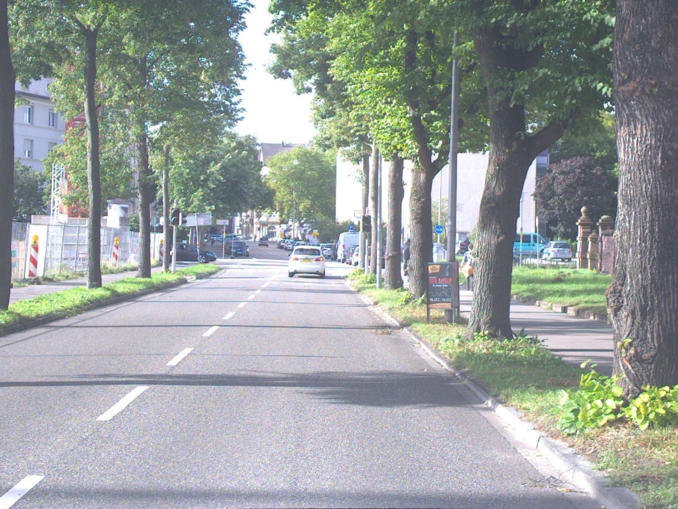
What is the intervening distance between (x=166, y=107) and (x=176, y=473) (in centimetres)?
4095

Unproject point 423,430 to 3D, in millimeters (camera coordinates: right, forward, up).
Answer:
(729, 12528, -1506)

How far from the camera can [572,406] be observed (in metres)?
12.7

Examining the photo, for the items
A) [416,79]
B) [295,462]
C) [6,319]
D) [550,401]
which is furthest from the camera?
[416,79]

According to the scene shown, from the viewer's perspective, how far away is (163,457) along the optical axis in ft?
34.0

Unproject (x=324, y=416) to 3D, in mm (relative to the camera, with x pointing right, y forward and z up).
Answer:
(-133, 13403, -1485)

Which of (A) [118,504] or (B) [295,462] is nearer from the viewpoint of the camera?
(A) [118,504]

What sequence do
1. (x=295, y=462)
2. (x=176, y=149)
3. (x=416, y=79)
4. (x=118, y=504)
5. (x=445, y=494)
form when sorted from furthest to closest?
1. (x=176, y=149)
2. (x=416, y=79)
3. (x=295, y=462)
4. (x=445, y=494)
5. (x=118, y=504)

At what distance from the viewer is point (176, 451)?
10.7 m

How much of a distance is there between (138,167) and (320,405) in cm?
3739

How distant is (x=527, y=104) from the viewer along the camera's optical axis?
1899 cm

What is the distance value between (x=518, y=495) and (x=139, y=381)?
802cm

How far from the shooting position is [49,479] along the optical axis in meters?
9.45

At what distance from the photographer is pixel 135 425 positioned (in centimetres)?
1224

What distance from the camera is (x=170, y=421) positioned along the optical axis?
12.7 meters

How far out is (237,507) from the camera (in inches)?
338

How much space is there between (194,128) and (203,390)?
144 ft

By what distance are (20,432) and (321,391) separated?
14.6 ft

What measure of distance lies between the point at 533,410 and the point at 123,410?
12.3 feet

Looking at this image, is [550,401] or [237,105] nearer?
[550,401]

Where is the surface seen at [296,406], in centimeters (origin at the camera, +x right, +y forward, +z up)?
(-42, 1420, -147)

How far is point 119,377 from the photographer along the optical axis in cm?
1716

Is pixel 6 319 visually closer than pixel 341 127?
Yes
